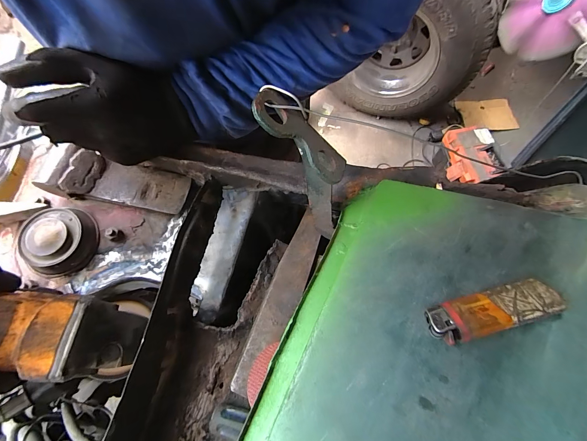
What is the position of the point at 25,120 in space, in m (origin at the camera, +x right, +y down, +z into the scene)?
(-0.230, -0.085, 0.238)

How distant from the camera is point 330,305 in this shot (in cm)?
19.5

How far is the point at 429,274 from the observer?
0.197 metres

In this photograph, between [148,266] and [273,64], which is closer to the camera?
[273,64]

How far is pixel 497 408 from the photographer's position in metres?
0.155

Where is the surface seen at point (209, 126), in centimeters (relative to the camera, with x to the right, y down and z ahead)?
(-9.4, -10.6, 31.2)

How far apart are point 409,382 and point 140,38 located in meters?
0.322

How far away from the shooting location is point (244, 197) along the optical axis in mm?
358

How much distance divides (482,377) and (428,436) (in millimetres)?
46

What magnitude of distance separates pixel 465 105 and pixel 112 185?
172.9cm

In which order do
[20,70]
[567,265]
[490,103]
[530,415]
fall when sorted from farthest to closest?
[490,103]
[20,70]
[567,265]
[530,415]

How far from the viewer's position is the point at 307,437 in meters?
0.159

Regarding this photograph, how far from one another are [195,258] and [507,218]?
0.940 ft

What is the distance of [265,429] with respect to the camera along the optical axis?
0.185 metres

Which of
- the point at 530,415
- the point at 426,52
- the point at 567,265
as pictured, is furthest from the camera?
the point at 426,52

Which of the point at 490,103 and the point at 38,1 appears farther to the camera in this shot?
the point at 490,103

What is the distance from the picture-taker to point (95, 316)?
248mm

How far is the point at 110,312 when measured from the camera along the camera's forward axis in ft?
0.857

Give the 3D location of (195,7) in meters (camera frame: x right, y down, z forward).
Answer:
(-0.077, -0.166, 0.216)

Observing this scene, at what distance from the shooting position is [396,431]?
156 mm

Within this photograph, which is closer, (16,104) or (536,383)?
(536,383)

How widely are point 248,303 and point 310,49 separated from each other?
0.283 metres

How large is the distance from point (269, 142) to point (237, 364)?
0.393 m
